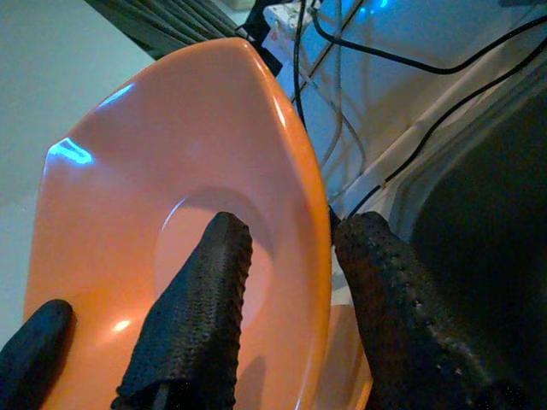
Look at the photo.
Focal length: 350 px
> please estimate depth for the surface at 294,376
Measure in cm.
10.5cm
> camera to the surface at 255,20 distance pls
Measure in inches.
21.6in
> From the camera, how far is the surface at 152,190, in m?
0.225m
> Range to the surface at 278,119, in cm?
12.0cm
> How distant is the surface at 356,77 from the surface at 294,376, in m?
0.460m
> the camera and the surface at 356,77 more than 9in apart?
yes
